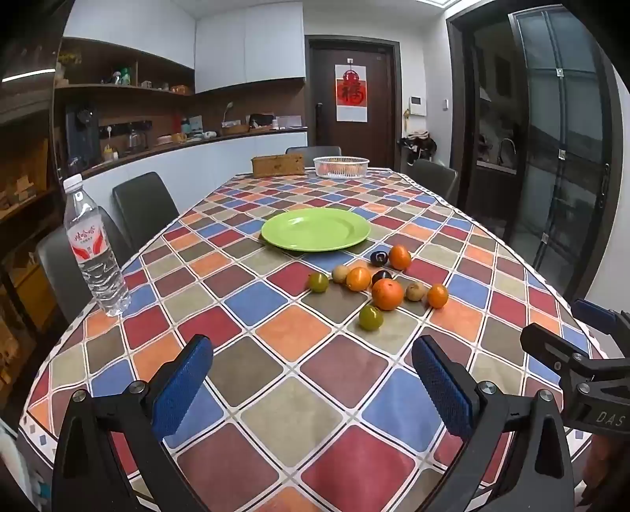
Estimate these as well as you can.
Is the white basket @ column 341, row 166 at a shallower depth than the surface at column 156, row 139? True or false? True
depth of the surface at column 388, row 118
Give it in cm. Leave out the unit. 219.6
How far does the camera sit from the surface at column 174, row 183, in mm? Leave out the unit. 1354
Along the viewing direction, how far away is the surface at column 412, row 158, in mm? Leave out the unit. 2072
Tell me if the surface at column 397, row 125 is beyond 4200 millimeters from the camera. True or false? False
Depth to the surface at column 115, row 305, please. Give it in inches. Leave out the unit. 11.1
